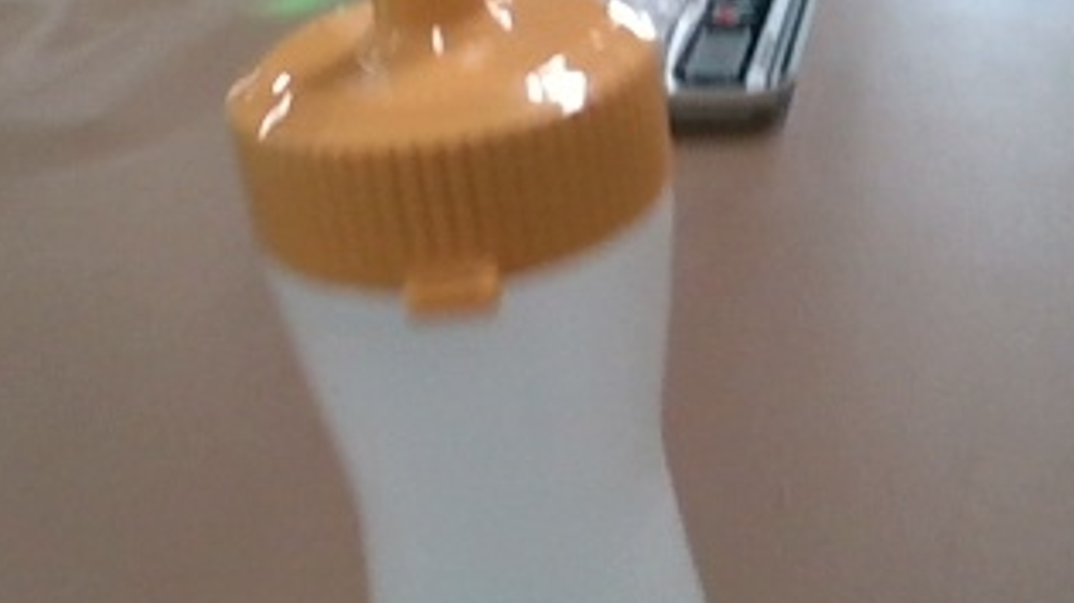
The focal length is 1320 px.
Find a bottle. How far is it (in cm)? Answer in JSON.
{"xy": [492, 519], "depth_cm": 13.3}
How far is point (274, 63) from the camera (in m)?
0.137
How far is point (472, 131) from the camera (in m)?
0.112
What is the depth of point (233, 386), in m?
0.406
